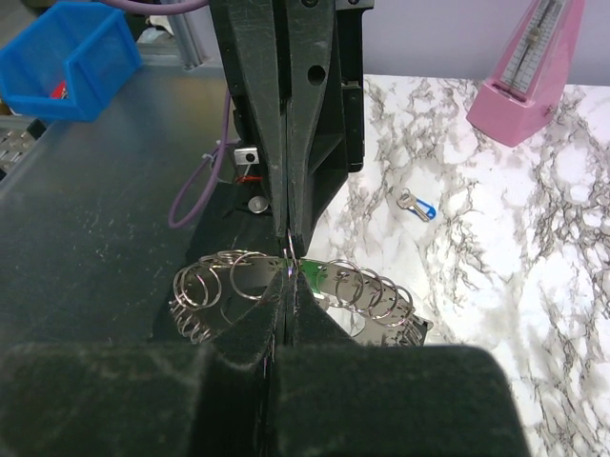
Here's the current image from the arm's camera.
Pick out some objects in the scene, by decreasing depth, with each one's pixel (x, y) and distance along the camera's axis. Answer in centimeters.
- blue plastic bin: [70, 64], 60.9 cm
- pink metronome: [522, 95], 52.0 cm
- key with blue tag: [422, 209], 50.9 cm

